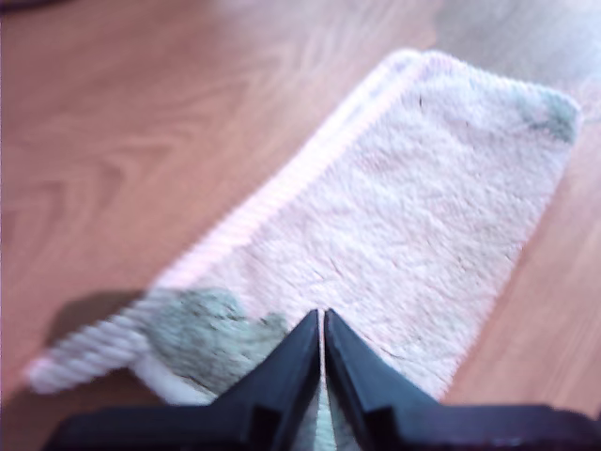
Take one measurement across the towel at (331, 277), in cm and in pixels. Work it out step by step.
True span ≈ 14.1 cm
Opposite edges: (258, 192), (433, 396)
Span in pixels = sqrt((433 - 258)^2 + (396 - 192)^2) = 269 px
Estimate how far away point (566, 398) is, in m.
0.219
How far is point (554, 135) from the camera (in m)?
0.307
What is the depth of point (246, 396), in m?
0.083
